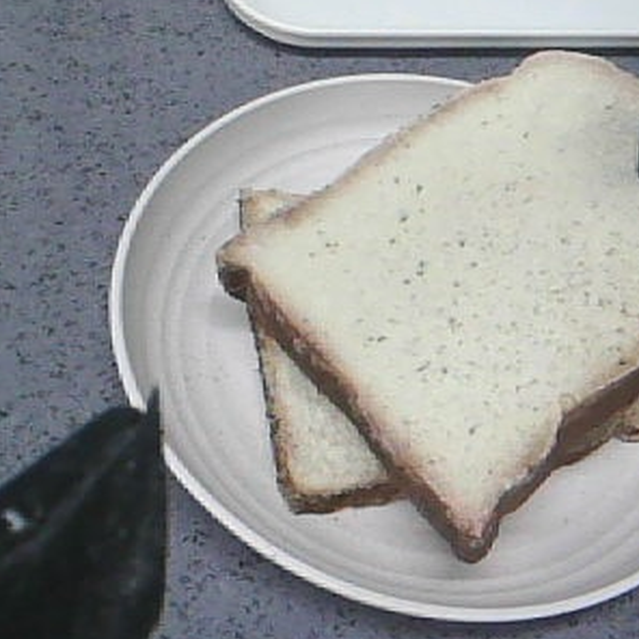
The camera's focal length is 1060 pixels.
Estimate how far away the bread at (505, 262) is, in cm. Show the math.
Real size ≈ 10.3 cm
Edges: (396, 136), (626, 402)
Apparent size = √((626 - 396)² + (402 - 136)²) = 352 px
Distance from the camera = focal length × real size / apparent size = 1060 × 10.3 / 352 = 31.0 cm
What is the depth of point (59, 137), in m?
0.364
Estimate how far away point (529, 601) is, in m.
0.276
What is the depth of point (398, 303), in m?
0.290
